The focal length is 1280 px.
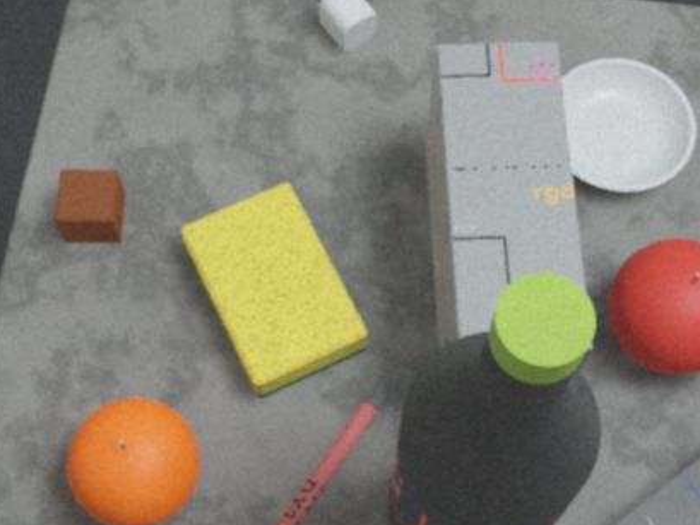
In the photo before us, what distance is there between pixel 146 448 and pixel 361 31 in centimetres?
28.7

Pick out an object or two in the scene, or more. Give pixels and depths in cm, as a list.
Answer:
- plug (346,16): 74.5 cm
- box (497,178): 61.9 cm

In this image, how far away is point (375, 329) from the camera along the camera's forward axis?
2.294ft

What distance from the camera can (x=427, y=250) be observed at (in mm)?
718

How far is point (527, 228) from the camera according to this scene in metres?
0.609

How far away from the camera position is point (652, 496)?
63.8cm

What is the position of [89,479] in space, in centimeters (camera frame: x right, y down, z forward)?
(-12.4, 10.3, 61.2)

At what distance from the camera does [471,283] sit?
59.8 cm

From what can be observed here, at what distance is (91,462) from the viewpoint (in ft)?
2.010

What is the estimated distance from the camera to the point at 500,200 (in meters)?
0.615

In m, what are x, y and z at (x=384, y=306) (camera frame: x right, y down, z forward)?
(0.019, 0.024, 0.704)

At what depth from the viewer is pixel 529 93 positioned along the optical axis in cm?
63.8
